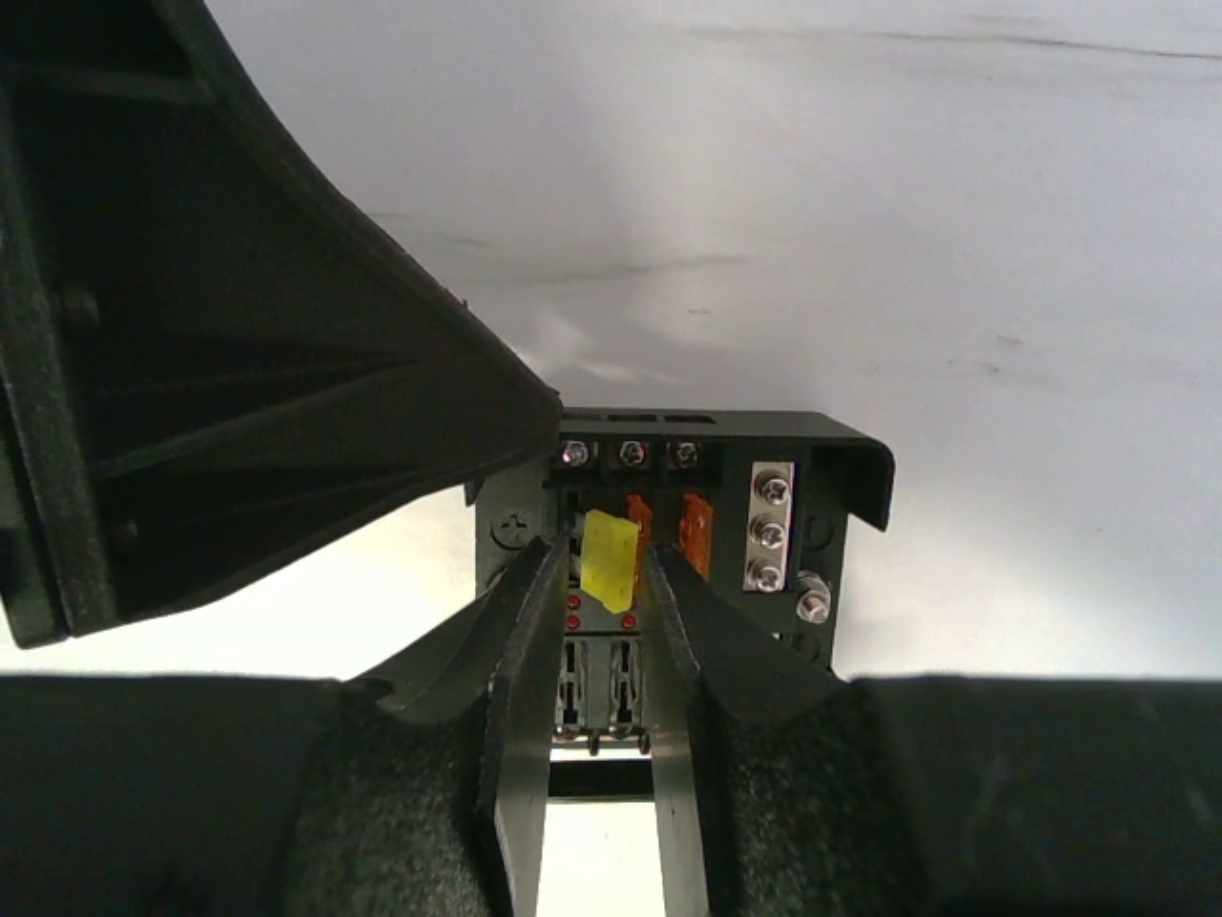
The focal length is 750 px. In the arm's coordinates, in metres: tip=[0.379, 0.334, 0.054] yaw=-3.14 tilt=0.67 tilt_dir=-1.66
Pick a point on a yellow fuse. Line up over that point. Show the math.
Yellow fuse: at (608, 543)
Spot straight below the gripper: (586, 539)
Gap right in the picture ≈ 0.004 m
Gap up in the picture ≈ 0.000 m
Picture right, in the arm's axes = (cos(yaw), sin(yaw)) = (cos(-3.14), sin(-3.14)) = (-1.000, -0.002)
Picture up, in the arm's axes = (-sin(yaw), cos(yaw)) = (0.002, -1.000)
Move = gap right × picture right + gap up × picture up = 0.004 × (-1.000, -0.002) + 0.000 × (0.002, -1.000) = (-0.004, 0.000) m
Goal = tip + move = (0.379, 0.334) + (-0.004, 0.000) = (0.375, 0.334) m
Length of the move = √((-0.004)² + 0.000²) = 0.004 m
Lined up to begin with (within 0.02 m)? 0.004 < 0.02, so yes
